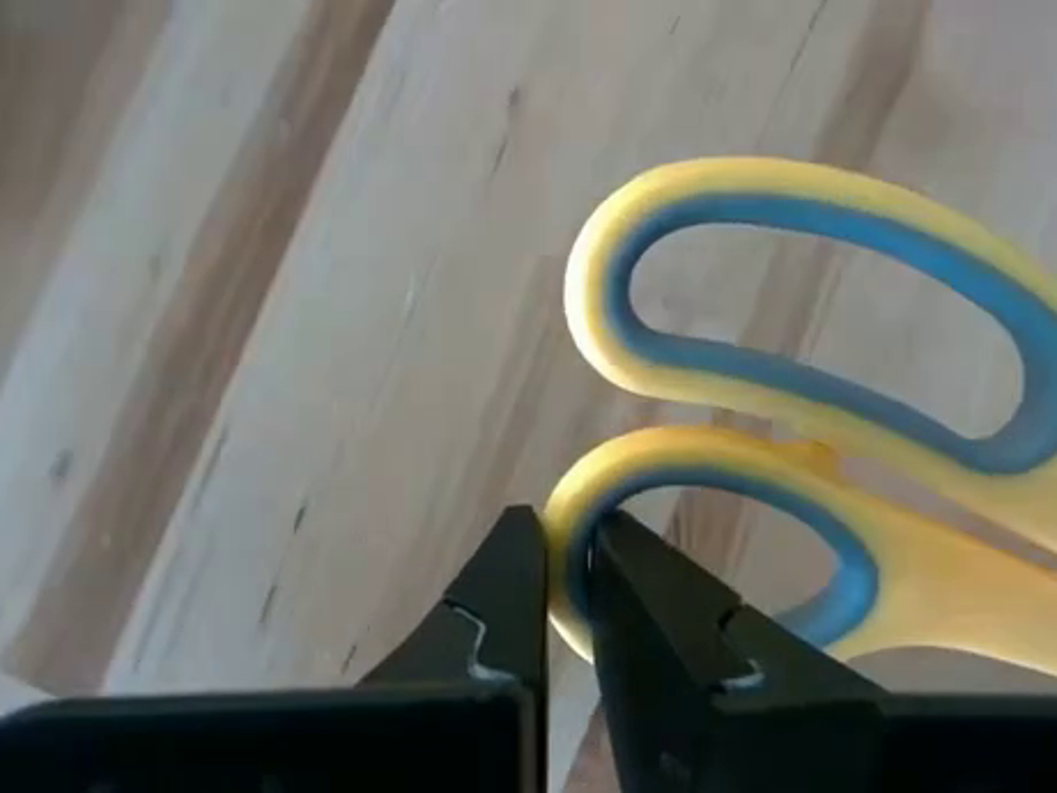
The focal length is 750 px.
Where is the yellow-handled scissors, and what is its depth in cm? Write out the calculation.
Pixel: (924, 591)
Endpoints: (893, 646), (922, 198)
Apparent span = √((922 - 893)² + (646 - 198)²) = 449 px
Real span ≈ 6.8 cm
Depth = focal length × real span / apparent span = 750 × 6.8 / 449 = 11.4 cm
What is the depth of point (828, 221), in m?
0.102
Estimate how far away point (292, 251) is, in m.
0.159
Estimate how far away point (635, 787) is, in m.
0.078
